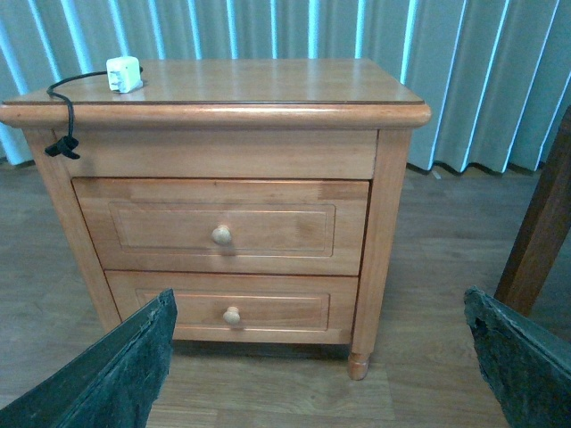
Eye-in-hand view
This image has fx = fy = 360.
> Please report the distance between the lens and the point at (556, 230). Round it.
54 cm
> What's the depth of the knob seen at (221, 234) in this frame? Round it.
46 cm
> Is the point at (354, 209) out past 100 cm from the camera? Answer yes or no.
no
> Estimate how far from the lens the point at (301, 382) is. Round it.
64 cm
